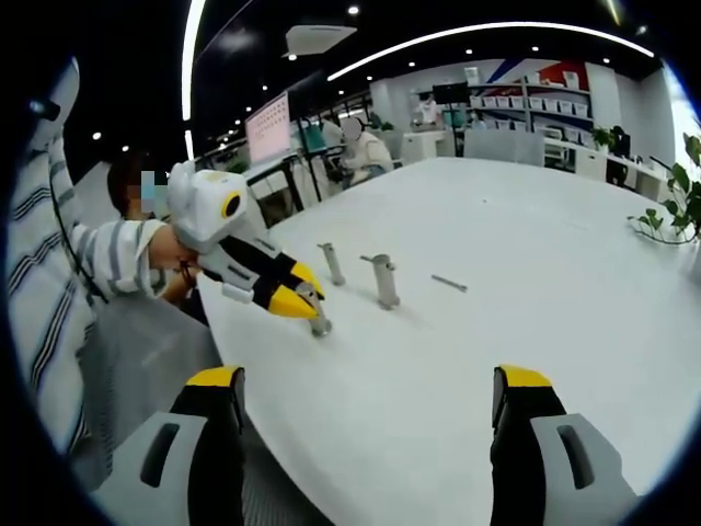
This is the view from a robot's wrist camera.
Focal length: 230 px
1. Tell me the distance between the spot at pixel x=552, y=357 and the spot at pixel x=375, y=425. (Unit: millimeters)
Around 178 mm, point to point.
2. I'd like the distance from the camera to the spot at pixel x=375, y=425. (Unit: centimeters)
The depth is 15.9 cm.
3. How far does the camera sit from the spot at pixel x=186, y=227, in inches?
It's 6.5 in away.
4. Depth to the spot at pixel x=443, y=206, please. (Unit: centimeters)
I'd estimate 49.6 cm.
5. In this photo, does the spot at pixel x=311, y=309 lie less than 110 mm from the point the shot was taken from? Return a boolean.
False
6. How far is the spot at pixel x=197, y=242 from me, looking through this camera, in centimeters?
Approximately 17.1 cm.
